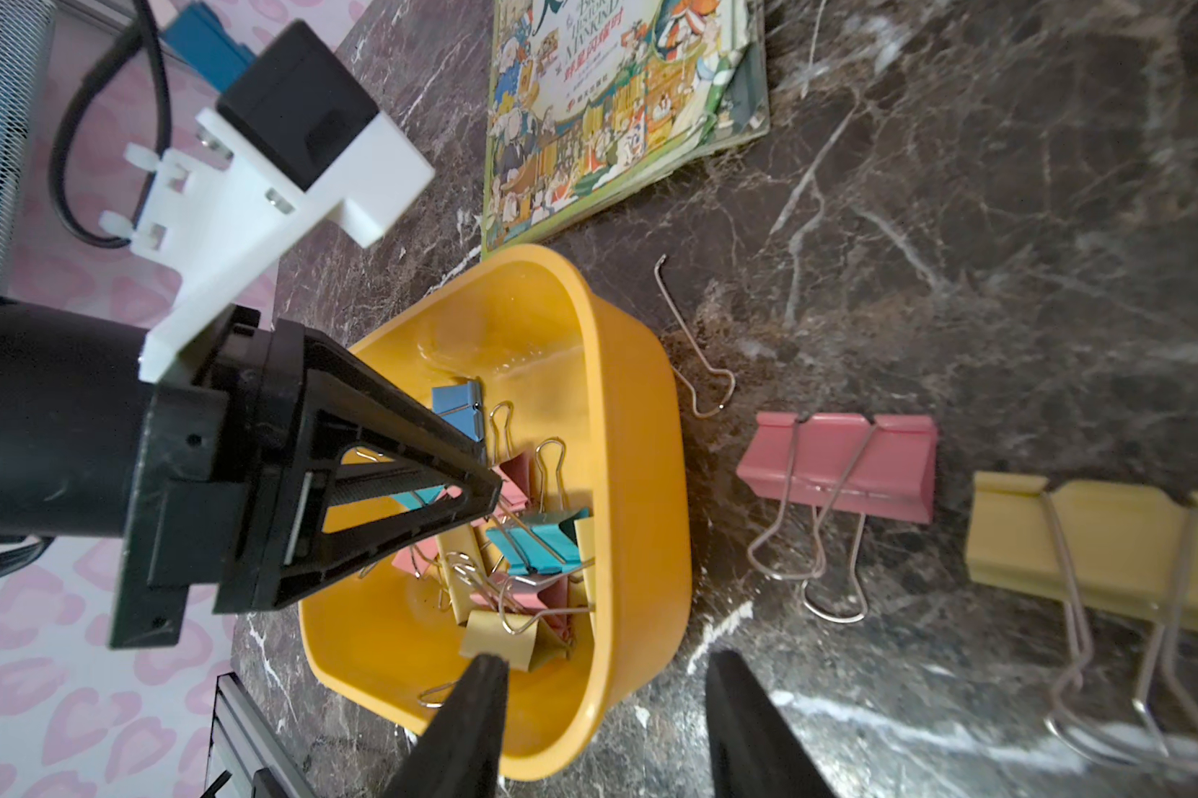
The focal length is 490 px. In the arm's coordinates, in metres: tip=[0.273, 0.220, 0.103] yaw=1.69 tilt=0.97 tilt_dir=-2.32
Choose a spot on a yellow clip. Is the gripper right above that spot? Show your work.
Yellow clip: at (1124, 556)
Going straight down, the gripper lands at: (790, 618)
Offset right in the image ≈ 0.079 m
Offset up in the image ≈ 0.023 m
Image right, in the arm's axes = (cos(yaw), sin(yaw)) = (cos(1.69), sin(1.69)) = (-0.119, 0.993)
Image up, in the arm's axes = (-sin(yaw), cos(yaw)) = (-0.993, -0.119)
Move = offset right × image right + offset up × image up = 0.079 × (-0.119, 0.993) + 0.023 × (-0.993, -0.119) = (-0.032, 0.076) m
New position = tip + move = (0.273, 0.220) + (-0.032, 0.076) = (0.241, 0.296) m
Length of the move = √((-0.032)² + 0.076²) = 0.082 m
Lined up (within 0.02 m)? 0.082 ≥ 0.02, so no
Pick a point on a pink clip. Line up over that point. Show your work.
Pink clip: at (839, 466)
Going straight down, the gripper lands at: (790, 618)
Offset right in the image ≈ 0.025 m
Offset up in the image ≈ 0.044 m
Image right, in the arm's axes = (cos(yaw), sin(yaw)) = (cos(1.69), sin(1.69)) = (-0.119, 0.993)
Image up, in the arm's axes = (-sin(yaw), cos(yaw)) = (-0.993, -0.119)
Move = offset right × image right + offset up × image up = 0.025 × (-0.119, 0.993) + 0.044 × (-0.993, -0.119) = (-0.047, 0.020) m
New position = tip + move = (0.273, 0.220) + (-0.047, 0.020) = (0.226, 0.240) m
Length of the move = √((-0.047)² + 0.020²) = 0.051 m
Already lined up (within 0.02 m)? 0.051 ≥ 0.02, so no
